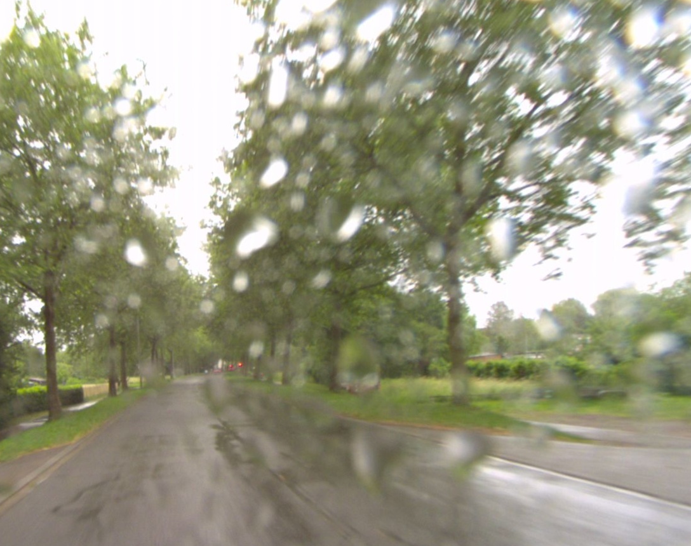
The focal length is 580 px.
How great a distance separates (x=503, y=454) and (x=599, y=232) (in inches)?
318

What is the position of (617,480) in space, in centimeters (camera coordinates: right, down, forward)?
(336, 279, 868)

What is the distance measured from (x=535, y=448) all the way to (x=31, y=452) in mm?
10314

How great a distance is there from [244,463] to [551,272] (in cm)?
1031

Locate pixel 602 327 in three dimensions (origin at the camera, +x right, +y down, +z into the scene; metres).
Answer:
(21.03, 5.45, 60.42)

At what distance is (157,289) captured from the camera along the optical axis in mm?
36289

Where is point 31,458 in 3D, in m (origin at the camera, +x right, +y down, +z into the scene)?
(-6.54, 3.80, 10.56)

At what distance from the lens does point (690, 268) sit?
81.0 meters

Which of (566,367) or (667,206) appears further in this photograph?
(566,367)

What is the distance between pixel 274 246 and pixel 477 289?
35.8ft

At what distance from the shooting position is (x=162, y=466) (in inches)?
379

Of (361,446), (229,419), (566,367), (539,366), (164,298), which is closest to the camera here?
(361,446)

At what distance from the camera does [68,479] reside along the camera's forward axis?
8.15 metres

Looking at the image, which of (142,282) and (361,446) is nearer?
(361,446)

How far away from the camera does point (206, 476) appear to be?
8459 millimetres

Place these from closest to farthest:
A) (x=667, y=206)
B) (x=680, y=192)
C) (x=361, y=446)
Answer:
(x=361, y=446), (x=680, y=192), (x=667, y=206)

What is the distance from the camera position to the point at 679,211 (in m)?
21.5

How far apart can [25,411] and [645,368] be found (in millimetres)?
38683

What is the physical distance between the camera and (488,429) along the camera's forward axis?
49.4 ft

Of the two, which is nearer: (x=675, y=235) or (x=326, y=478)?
(x=326, y=478)

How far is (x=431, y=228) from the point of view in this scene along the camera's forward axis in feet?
66.4

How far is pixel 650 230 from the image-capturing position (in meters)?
20.0

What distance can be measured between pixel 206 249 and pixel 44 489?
40.1 meters
